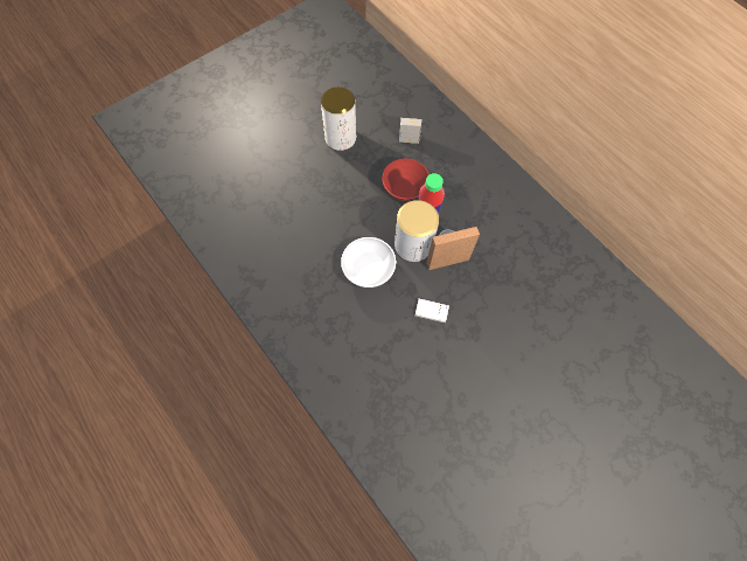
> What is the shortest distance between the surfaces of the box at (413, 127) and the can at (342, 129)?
9.1 centimeters
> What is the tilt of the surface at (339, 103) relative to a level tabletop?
0°
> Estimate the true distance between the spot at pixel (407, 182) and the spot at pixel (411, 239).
19.7 centimeters
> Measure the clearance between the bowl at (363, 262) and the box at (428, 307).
6.5 centimeters
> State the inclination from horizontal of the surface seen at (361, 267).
0°
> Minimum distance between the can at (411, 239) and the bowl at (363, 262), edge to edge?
1.1 centimeters
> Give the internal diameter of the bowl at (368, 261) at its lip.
9.8 centimeters
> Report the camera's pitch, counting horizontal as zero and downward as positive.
67°
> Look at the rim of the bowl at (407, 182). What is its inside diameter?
8.9 centimeters
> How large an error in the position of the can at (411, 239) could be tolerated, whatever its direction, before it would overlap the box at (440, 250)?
0.7 centimeters
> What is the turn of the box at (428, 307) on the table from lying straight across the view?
14°
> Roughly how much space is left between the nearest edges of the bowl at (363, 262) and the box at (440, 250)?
6.0 centimeters
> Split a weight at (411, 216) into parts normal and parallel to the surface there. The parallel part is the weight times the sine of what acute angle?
0°
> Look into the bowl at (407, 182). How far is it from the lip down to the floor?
4.0 centimeters
